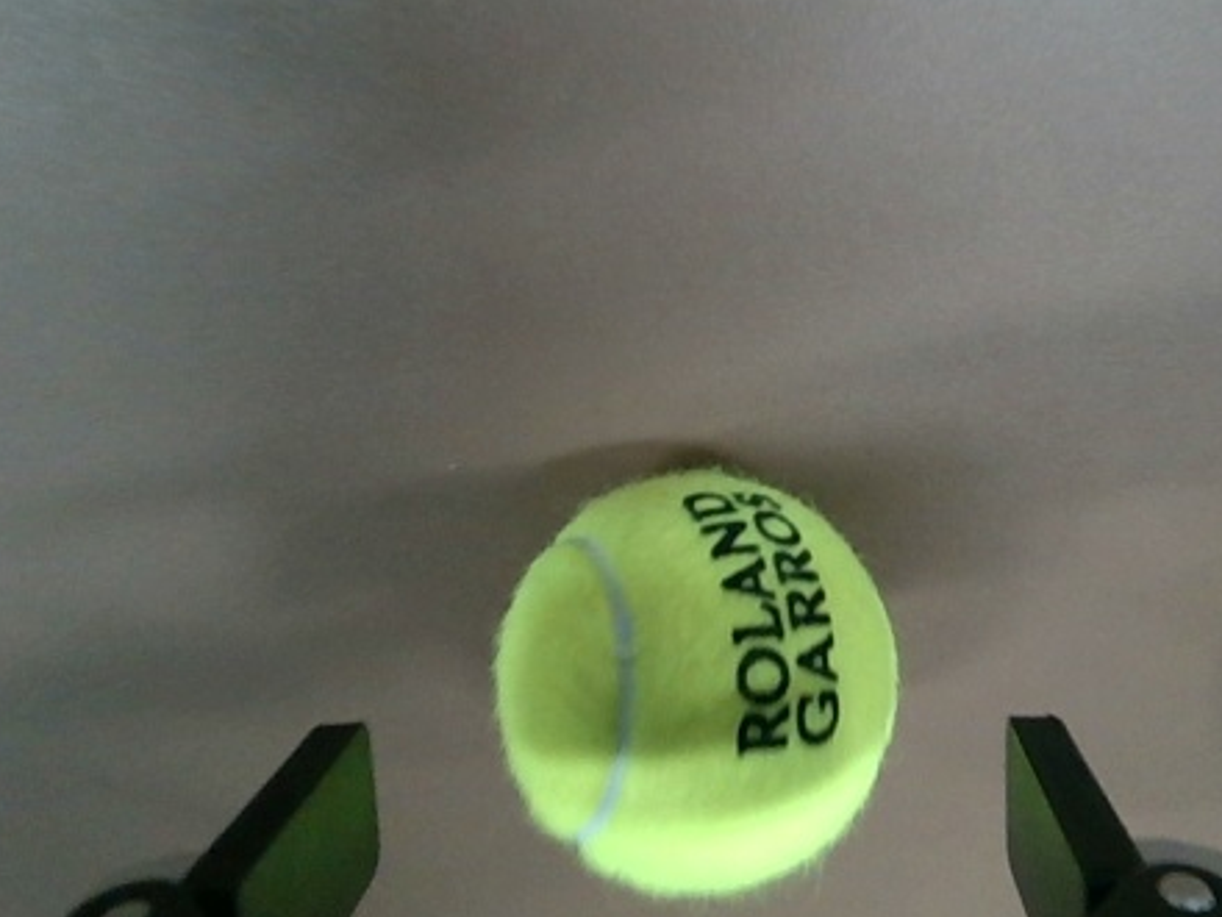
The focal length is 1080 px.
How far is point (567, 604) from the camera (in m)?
0.161
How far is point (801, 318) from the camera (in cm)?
19.3
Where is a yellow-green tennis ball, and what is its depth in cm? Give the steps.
Location: (695, 651)
Edges: (674, 477), (720, 894)
Apparent span = sqrt((720 - 674)**2 + (894 - 477)**2) = 420 px
Real span ~ 6.3 cm
Depth = focal length * real span / apparent span = 1080 * 6.3 / 420 = 16.2 cm
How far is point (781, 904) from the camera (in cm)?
24.8
